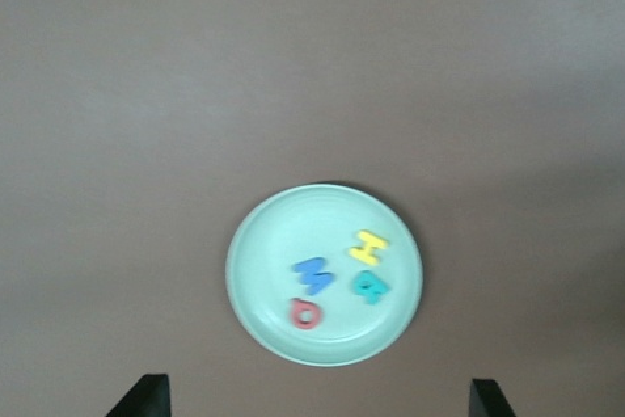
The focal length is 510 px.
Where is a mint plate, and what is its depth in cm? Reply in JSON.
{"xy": [269, 253], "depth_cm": 54.5}
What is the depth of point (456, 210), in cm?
53.4
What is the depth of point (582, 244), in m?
0.54
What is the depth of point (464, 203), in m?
0.53
